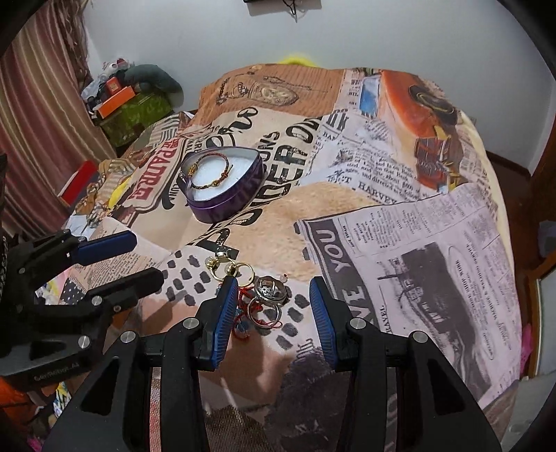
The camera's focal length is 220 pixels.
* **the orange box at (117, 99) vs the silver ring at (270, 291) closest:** The silver ring.
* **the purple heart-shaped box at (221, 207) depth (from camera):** 8.7 in.
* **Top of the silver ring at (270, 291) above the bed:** 0.9 in.
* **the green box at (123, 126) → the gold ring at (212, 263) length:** 64.2 in.
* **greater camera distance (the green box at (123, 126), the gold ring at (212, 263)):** The green box.
